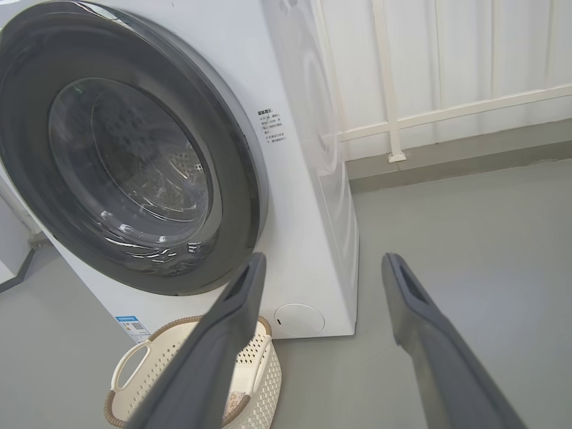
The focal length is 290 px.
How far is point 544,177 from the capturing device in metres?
0.897

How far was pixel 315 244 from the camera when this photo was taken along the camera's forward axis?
487mm

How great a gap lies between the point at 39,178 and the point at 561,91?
1.526m

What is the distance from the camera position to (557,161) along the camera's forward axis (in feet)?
3.128

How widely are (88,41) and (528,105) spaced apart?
1409 millimetres

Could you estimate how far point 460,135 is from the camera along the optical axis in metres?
1.170

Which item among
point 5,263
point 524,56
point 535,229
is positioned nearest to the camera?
point 535,229

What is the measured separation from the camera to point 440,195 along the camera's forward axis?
39.36 inches

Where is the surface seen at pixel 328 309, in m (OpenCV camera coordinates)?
(0.082, 0.183, 0.561)

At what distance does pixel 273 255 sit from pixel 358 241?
394 mm

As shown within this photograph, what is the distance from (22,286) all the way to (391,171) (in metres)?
1.710

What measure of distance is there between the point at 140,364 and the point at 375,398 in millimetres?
439

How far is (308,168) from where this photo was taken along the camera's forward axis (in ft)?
1.402

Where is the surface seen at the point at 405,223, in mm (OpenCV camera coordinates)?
(386, 28, 918)

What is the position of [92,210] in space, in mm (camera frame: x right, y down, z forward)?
(-360, -8, 577)

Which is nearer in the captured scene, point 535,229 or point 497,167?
point 535,229

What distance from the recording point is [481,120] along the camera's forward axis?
44.30 inches

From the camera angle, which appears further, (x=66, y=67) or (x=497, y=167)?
(x=497, y=167)

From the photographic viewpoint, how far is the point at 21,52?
0.400 m

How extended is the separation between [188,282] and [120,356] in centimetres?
43.4

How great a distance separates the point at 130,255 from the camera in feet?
1.871

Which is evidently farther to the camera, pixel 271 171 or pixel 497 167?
pixel 497 167

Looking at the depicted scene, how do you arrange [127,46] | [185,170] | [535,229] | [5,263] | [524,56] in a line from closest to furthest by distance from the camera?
[127,46], [185,170], [535,229], [524,56], [5,263]
